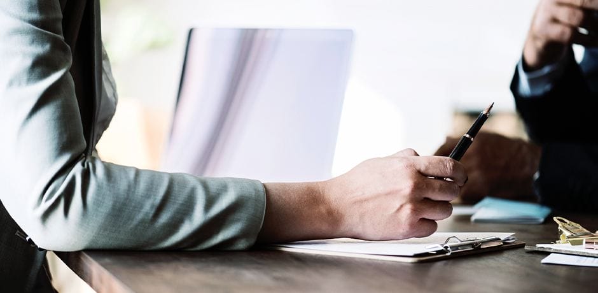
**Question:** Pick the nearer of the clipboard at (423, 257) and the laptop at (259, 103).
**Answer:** the clipboard

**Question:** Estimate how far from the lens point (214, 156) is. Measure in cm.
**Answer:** approx. 155.2 centimeters

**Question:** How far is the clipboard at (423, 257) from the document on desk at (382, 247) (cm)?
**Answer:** approx. 5.9 centimeters

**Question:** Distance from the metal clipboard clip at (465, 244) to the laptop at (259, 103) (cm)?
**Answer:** approx. 48.0 centimeters

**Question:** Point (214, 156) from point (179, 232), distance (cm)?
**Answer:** approx. 49.1 centimeters

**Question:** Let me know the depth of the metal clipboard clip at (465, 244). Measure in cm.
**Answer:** approx. 113.0 centimeters

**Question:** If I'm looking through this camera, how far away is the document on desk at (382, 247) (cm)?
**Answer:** approx. 110.6 centimeters

